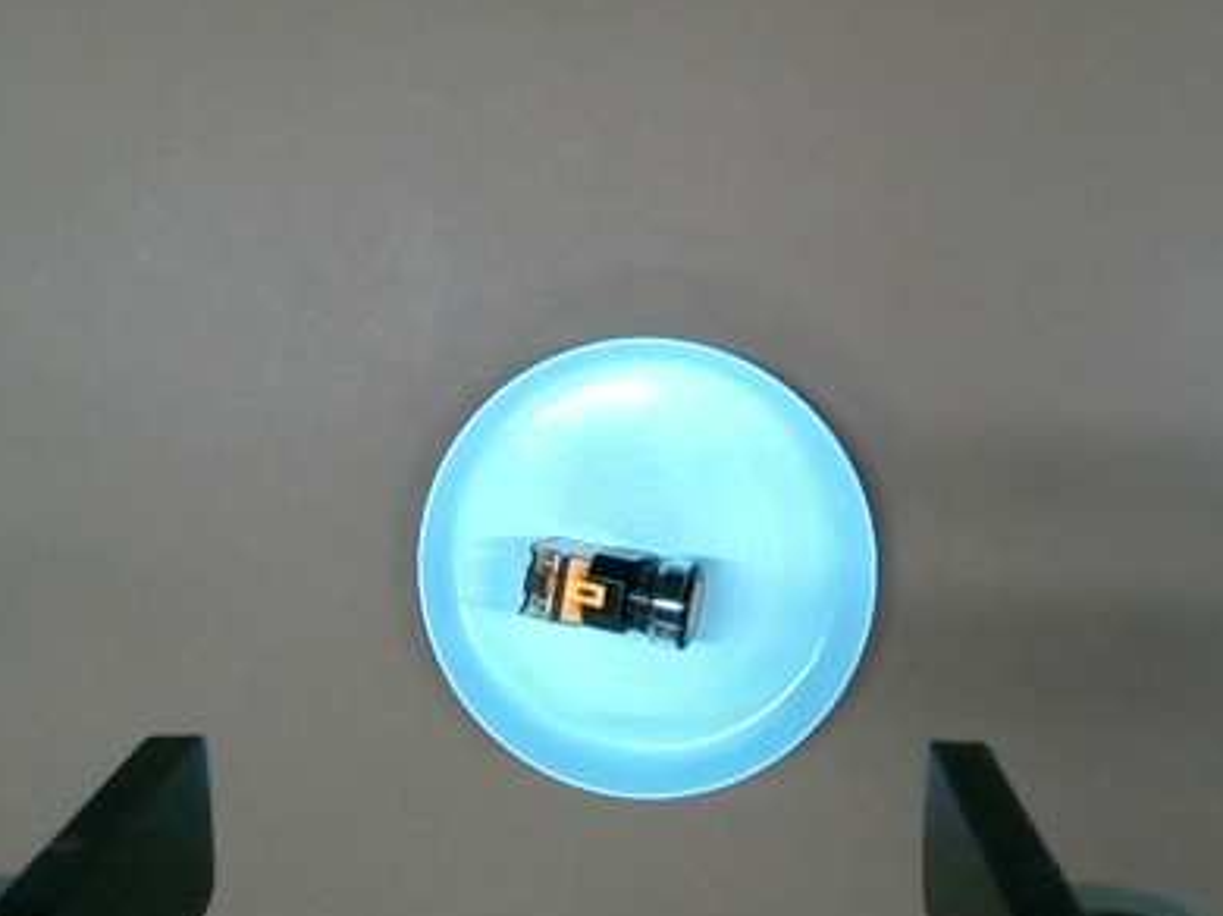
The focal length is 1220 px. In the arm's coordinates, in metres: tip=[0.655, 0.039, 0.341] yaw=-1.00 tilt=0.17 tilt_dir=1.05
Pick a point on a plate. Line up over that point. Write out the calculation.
Plate: at (725, 447)
Where the gripper would land: (687, 556)
Gap right in the picture ≈ 0.016 m
Gap up in the picture ≈ 0.044 m
Picture right, in the arm's axes = (cos(yaw), sin(yaw)) = (cos(-1.00), sin(-1.00)) = (0.540, -0.841)
Picture up, in the arm's axes = (-sin(yaw), cos(yaw)) = (0.841, 0.540)
Move = gap right × picture right + gap up × picture up = 0.016 × (0.540, -0.841) + 0.044 × (0.841, 0.540) = (0.046, 0.010) m
Target = tip + move = (0.655, 0.039) + (0.046, 0.010) = (0.701, 0.049) m
Length of the move = √(0.046² + 0.010²) = 0.047 m
Lined up before moving (within 0.02 m)? 0.047 ≥ 0.02, so no
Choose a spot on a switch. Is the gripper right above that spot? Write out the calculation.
Switch: at (613, 594)
Where the gripper would land: (687, 556)
Gap right in the picture ≈ -0.028 m
Gap up in the picture ≈ -0.012 m
Picture right, in the arm's axes = (cos(yaw), sin(yaw)) = (cos(-1.00), sin(-1.00)) = (0.540, -0.841)
Picture up, in the arm's axes = (-sin(yaw), cos(yaw)) = (0.841, 0.540)
Move = gap right × picture right + gap up × picture up = -0.028 × (0.540, -0.841) + (-0.012) × (0.841, 0.540) = (-0.025, 0.017) m
Target = tip + move = (0.655, 0.039) + (-0.025, 0.017) = (0.630, 0.056) m
Length of the move = √((-0.025)² + 0.017²) = 0.030 m
Lined up (within 0.02 m)? 0.030 ≥ 0.02, so no
